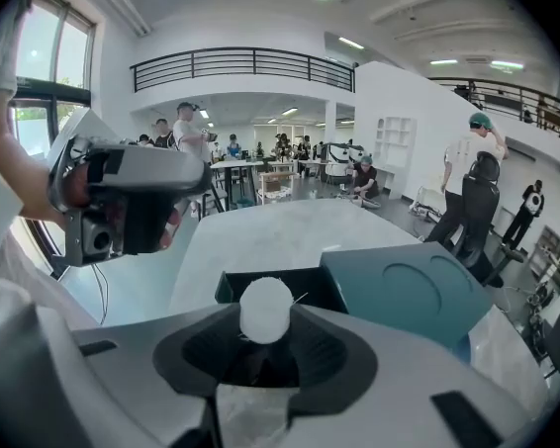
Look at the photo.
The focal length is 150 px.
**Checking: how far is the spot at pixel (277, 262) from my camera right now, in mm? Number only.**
323

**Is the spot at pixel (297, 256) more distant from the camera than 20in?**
no

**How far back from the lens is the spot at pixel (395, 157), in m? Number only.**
2.983

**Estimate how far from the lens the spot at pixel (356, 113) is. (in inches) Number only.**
142.1

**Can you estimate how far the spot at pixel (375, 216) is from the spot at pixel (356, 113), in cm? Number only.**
484.4

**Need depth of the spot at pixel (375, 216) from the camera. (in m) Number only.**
0.539

